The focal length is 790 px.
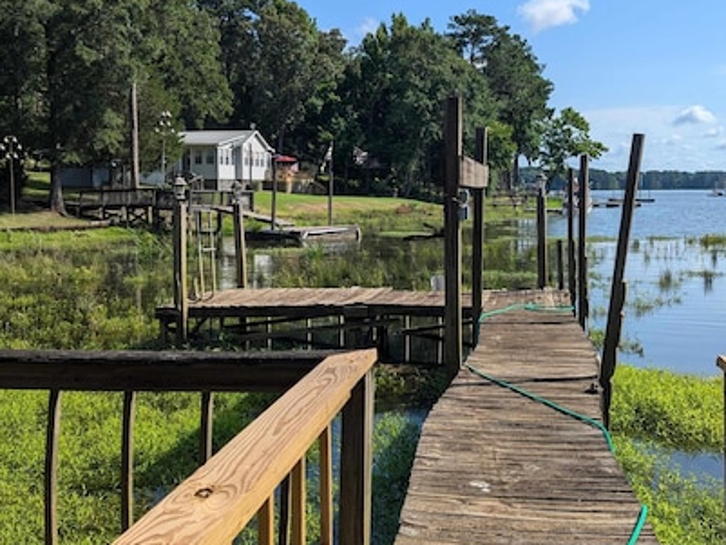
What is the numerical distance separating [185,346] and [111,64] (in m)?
28.8

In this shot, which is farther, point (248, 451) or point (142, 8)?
point (142, 8)

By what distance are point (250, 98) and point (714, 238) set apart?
42534 millimetres

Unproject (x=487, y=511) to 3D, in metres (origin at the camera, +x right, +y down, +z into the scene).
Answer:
(0.64, 1.23, 4.07)

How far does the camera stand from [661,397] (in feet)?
32.3

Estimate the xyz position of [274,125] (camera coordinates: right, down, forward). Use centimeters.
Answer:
(-744, -1236, 6675)

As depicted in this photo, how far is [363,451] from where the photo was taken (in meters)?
2.52

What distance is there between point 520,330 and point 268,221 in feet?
96.2

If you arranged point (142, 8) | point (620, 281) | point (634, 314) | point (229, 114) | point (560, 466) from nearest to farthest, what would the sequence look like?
point (560, 466), point (620, 281), point (634, 314), point (142, 8), point (229, 114)

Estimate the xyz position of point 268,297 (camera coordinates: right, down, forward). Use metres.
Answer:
(-1.64, 0.44, 13.93)

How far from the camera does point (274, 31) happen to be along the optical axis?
6501 centimetres

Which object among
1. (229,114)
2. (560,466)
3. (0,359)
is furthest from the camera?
(229,114)

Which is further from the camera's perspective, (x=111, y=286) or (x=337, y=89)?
(x=337, y=89)

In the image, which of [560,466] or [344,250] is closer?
[560,466]

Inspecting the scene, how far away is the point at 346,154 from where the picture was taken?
211ft

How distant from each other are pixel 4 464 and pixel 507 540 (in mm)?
5424

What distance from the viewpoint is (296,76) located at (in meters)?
64.8

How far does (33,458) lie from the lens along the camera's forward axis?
757 cm

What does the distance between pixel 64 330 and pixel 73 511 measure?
8.23 meters

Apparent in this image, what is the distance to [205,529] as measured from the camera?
1.27m

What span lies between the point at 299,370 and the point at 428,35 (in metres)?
65.1

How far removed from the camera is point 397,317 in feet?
46.8

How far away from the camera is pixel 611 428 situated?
29.5ft
